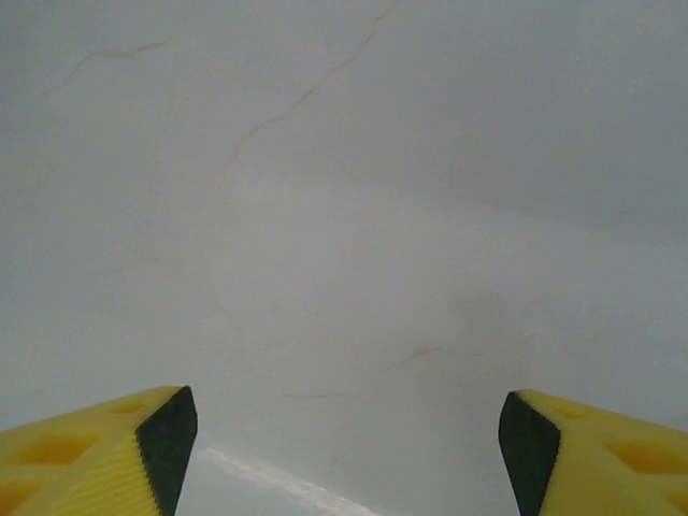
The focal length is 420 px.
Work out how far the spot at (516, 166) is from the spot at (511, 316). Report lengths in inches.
3.0 inches
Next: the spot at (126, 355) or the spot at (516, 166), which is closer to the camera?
the spot at (516, 166)
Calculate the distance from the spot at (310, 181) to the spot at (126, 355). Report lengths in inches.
6.6 inches
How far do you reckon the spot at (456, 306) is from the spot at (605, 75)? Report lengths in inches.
5.4 inches
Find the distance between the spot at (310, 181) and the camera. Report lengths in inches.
9.9 inches
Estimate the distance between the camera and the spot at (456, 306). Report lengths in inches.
8.6 inches
